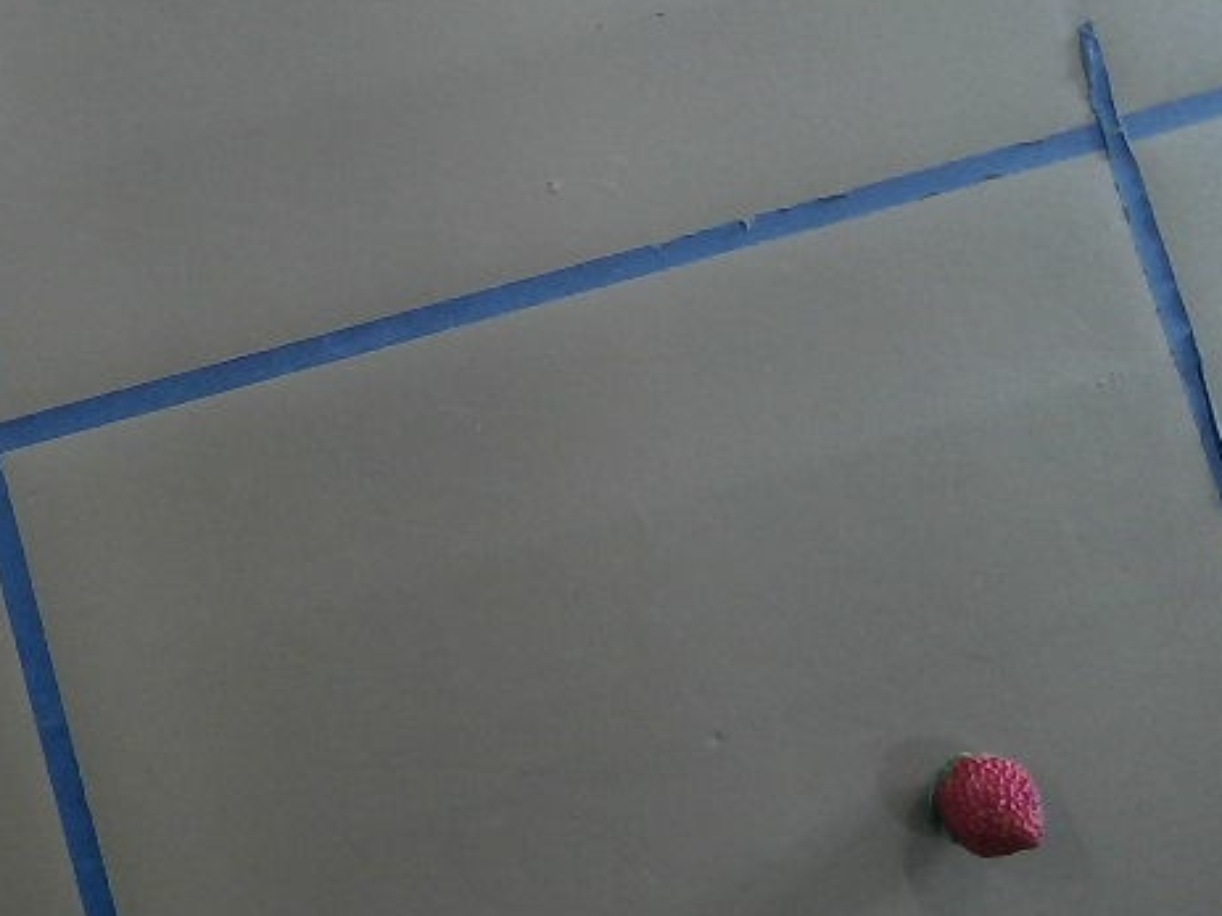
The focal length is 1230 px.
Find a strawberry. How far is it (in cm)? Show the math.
Location: (985, 801)
Edges: (988, 756), (988, 856)
Apparent size = 856 - 756 = 100 px
Physical size ~ 3.0 cm
Distance = focal length * physical size / apparent size = 1230 * 3.0 / 100 = 36.9 cm
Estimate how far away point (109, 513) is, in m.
0.401
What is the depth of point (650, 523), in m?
0.408
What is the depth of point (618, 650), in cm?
40.4
